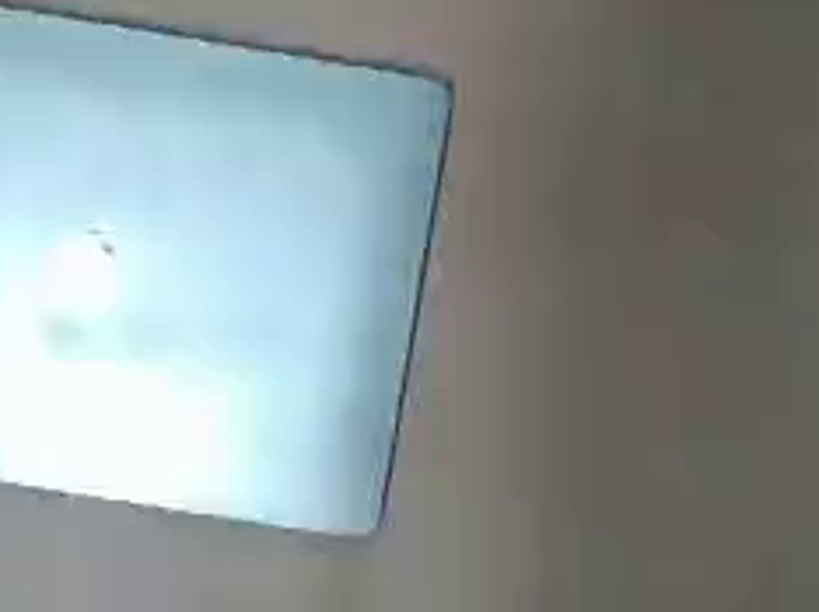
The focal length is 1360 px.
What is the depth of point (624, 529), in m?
0.634
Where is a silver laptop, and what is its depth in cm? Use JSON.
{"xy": [78, 257], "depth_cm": 62.2}
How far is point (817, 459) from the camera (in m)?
0.632
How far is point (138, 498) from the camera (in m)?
0.629
